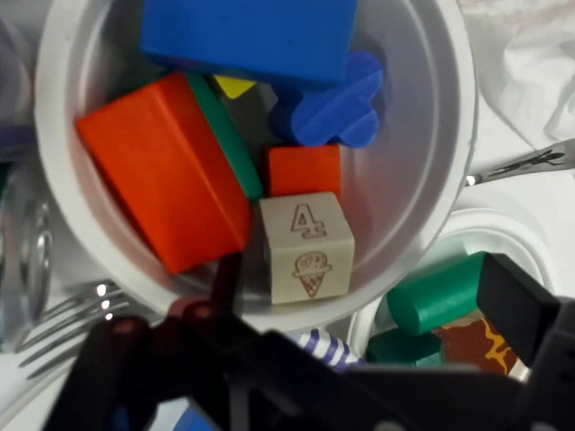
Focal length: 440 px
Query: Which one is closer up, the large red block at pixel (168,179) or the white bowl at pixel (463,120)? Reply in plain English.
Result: The closer one is the large red block.
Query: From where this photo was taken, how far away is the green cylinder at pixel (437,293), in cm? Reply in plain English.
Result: Roughly 23.6 centimetres.
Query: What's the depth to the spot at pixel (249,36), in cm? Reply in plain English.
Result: The spot at pixel (249,36) sits about 12.4 centimetres away.
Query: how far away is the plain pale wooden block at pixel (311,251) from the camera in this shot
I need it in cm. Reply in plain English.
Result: 15.2 centimetres, roughly.
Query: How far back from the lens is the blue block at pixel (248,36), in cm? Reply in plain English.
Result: Roughly 12.4 centimetres from the viewpoint.
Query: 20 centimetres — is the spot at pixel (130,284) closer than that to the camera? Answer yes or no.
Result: yes
